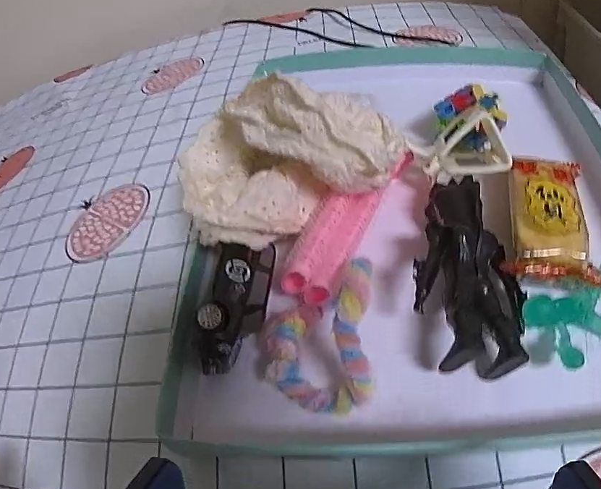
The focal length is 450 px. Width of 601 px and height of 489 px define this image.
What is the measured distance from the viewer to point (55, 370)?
8.62 inches

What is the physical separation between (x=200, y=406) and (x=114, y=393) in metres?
0.052

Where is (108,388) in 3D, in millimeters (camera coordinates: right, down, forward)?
(-101, 69, 205)

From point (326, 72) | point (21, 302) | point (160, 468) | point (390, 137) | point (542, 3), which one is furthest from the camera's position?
point (542, 3)

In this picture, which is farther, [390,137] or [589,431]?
[390,137]

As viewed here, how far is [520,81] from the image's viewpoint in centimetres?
31.8

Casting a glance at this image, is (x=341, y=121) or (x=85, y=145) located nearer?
(x=341, y=121)

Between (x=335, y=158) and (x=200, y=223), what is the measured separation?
2.52 inches

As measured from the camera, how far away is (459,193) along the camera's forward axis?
0.205 metres

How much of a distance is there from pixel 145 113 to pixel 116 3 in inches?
10.48

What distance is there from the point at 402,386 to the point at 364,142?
10.5 centimetres

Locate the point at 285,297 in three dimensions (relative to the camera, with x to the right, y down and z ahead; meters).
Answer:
(-0.007, 0.026, 0.217)

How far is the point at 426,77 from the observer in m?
0.330

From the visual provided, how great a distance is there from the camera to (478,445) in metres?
0.139

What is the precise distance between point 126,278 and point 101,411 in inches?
3.24

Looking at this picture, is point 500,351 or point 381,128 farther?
point 381,128

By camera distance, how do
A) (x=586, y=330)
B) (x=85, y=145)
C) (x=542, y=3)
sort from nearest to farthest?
(x=586, y=330) → (x=85, y=145) → (x=542, y=3)

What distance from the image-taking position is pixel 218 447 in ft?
0.482

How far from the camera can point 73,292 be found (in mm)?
255

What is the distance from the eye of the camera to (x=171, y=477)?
3.62 inches

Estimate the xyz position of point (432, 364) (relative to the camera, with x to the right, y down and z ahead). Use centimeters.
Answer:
(5.7, 5.1, 18.1)

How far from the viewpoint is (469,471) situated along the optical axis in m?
0.149

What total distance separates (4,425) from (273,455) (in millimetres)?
173
